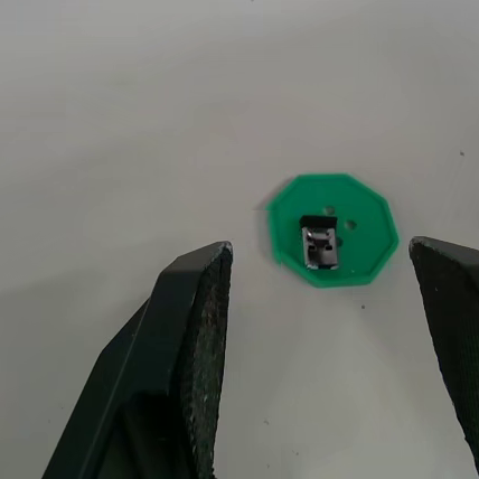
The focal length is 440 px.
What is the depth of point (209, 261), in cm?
8.1
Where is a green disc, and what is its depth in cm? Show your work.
Location: (366, 235)
Endpoints: (279, 193), (383, 265)
Size in pixels = sqrt((383 - 279)^2 + (265 - 193)^2) = 126 px
Actual size: about 4.7 cm
Distance from the camera = focal length * actual size / size in pixels = 440 * 4.7 / 126 = 16.4 cm
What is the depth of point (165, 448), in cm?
6.0
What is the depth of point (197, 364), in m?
0.067
